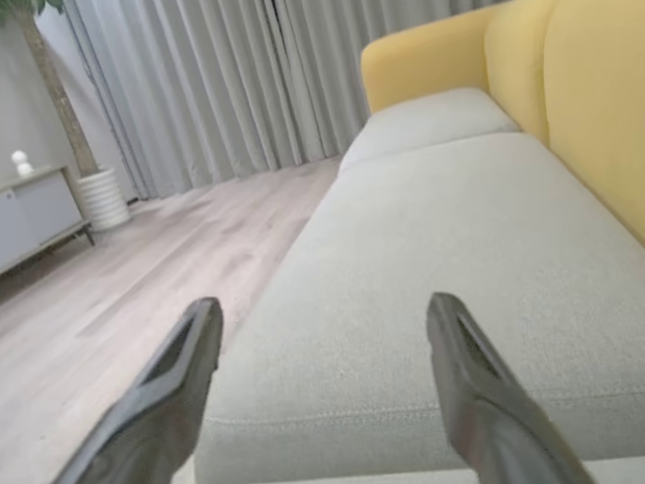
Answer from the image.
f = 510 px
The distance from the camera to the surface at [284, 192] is 3.01 meters.
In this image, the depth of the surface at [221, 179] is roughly 3.86 meters.
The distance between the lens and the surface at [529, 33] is 1.40 meters.
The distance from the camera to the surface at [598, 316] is 0.51 meters.
